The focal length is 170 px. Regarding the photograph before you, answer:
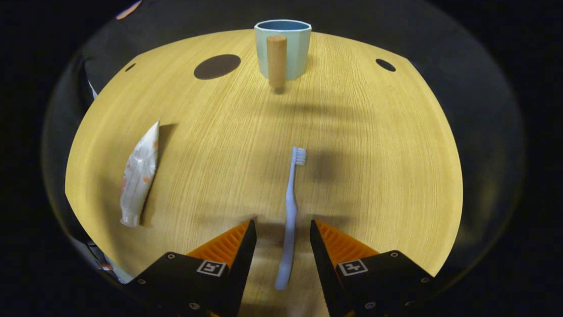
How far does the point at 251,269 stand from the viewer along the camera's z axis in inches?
4.78

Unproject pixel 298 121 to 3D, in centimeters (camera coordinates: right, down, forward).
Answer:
(2.0, -4.8, 18.3)

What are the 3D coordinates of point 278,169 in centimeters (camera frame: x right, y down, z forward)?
(-0.3, 1.2, 16.1)

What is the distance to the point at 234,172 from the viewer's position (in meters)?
0.159

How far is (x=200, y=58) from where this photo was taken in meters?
0.243

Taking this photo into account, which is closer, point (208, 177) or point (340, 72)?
point (208, 177)

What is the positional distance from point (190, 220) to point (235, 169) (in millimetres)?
80

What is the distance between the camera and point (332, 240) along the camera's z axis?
0.104 m

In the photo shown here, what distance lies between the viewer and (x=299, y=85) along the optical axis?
0.207m

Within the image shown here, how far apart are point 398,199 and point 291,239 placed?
5.15 inches

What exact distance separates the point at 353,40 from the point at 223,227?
1.770 feet

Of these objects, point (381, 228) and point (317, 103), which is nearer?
point (381, 228)

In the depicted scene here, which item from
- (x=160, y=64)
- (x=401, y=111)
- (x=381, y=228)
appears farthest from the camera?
(x=160, y=64)

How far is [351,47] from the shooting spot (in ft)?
0.901

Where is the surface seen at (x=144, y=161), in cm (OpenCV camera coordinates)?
(-16.2, 0.6, 14.1)

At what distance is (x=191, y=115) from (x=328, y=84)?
19.9 centimetres

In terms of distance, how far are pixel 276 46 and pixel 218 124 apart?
120 mm

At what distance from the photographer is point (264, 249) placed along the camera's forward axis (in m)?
0.131

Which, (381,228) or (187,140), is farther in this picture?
(187,140)

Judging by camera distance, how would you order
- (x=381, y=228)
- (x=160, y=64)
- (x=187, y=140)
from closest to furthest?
(x=381, y=228) → (x=187, y=140) → (x=160, y=64)

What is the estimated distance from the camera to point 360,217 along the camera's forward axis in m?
0.142

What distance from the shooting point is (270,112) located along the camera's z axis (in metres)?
0.187

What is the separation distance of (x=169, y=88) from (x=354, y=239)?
1.133 ft
